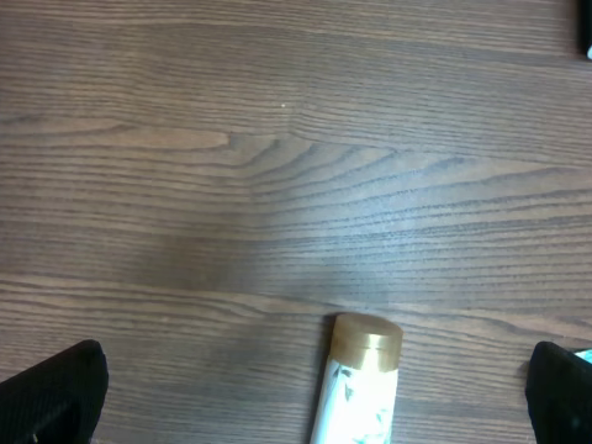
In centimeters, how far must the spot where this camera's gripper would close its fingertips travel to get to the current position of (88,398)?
4.9

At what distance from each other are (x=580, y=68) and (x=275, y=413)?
1.204 ft

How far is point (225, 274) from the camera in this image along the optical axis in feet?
1.007

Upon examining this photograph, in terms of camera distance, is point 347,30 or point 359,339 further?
point 347,30

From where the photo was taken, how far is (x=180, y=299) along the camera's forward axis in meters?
0.306

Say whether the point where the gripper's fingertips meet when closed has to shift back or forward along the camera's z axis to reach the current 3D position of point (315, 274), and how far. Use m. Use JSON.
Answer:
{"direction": "forward", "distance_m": 0.211}

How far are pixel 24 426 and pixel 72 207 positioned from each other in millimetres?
274

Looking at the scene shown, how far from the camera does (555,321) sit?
0.304m

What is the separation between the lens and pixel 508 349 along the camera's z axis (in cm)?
30.3

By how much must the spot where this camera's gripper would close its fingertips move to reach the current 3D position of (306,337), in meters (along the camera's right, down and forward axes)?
(0.005, 0.053, 0.208)

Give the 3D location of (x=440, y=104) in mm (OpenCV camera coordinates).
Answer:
(116, -94, 315)

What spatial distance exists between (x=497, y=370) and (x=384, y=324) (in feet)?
0.340

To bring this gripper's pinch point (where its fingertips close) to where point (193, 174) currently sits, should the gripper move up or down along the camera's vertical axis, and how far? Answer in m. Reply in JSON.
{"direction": "up", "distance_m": 0.071}

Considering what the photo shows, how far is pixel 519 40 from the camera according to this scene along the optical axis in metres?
0.318

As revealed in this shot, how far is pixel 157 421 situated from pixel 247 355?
8.2 centimetres

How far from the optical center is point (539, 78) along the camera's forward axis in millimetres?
316

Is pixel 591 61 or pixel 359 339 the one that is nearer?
pixel 359 339

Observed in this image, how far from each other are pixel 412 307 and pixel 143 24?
0.306m

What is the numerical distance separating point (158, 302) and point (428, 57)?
11.25 inches

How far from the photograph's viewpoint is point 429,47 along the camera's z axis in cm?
31.8

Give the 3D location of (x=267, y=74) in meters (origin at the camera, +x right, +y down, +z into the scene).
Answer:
(-0.022, -0.116, 0.317)

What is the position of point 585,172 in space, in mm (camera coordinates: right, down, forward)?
(233, -40, 311)

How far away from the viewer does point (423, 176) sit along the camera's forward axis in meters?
0.311

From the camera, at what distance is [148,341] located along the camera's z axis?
0.997 ft

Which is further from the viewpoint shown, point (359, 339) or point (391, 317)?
point (391, 317)
